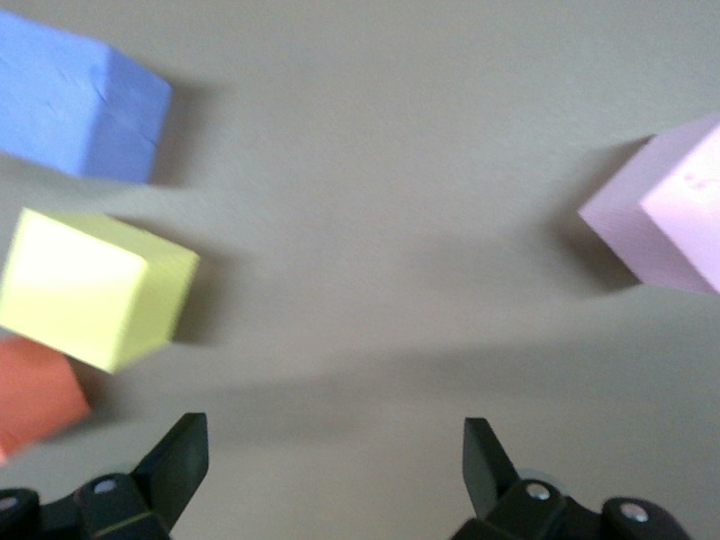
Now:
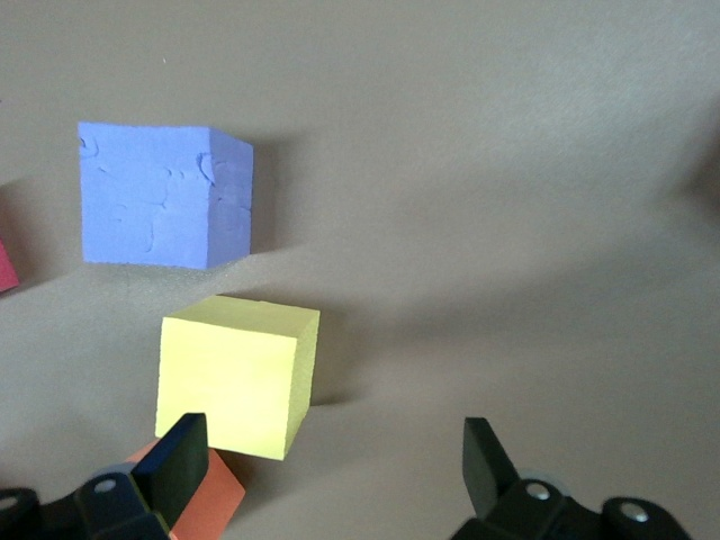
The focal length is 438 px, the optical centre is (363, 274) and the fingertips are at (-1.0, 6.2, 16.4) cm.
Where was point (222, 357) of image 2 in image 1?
[70, 257]
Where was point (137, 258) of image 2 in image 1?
[13, 146]
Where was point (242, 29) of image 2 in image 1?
out of view
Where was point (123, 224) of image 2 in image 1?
[6, 111]
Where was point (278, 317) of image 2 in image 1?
[146, 243]
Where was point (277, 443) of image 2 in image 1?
[105, 352]
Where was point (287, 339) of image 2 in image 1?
[136, 257]
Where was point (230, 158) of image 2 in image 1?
[135, 85]
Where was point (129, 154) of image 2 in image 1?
[28, 49]
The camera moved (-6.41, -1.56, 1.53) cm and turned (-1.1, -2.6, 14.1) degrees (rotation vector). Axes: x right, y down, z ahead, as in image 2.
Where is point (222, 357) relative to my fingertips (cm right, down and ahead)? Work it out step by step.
Same point in image 1: (70, 257)
Lens distortion: small
Without the rotation = (70, 257) rotated by (1.1, 2.6, -14.1) degrees = (101, 317)
Shift in x = 101 − 222 = -121 px
Pixels from centre = 101 − 363 = -262 px
Depth = (focal length × move right − pixels from centre × move ahead) ÷ shift = (438 × (-6.41) − (-262) × 1.53) ÷ (-121) = (-2807.58 − (-400.86)) ÷ (-121) = -2406.72 ÷ (-121) = 19.9 cm
Right of the camera = (x − centre x) × depth ÷ focal length = (222 − 363) × 19.9 ÷ 438 = -6.4 cm
Down from the camera = (y − centre y) × depth ÷ focal length = (357 − 274) × 19.9 ÷ 438 = 3.8 cm
Offset = (right, down, depth) − fingertips = (-6.4, 3.8, 19.9) − (-1.0, 6.2, 16.4) = (-5.4, -2.4, 3.5) cm
Would closing now pinch that exact spot? no
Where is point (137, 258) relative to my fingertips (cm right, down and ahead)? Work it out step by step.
Same point in image 1: (13, 146)
Lens distortion: small
Without the rotation = (13, 146) rotated by (1.1, 2.6, -14.1) degrees = (22, 226)
Shift in x = 22 − 137 = -115 px
Pixels from centre = 22 − 363 = -341 px
Depth = (focal length × move right − pixels from centre × move ahead) ÷ shift = (438 × (-6.41) − (-341) × 1.53) ÷ (-115) = (-2807.58 − (-521.73)) ÷ (-115) = -2285.85 ÷ (-115) = 19.9 cm
Right of the camera ≈ -10.4 cm
Down from the camera ≈ -0.8 cm
Offset = (right, down, depth) − fingertips = (-10.4, -0.8, 19.9) − (-1.0, 6.2, 16.4) = (-9.4, -7.0, 3.5) cm
Would closing now pinch that exact spot? no
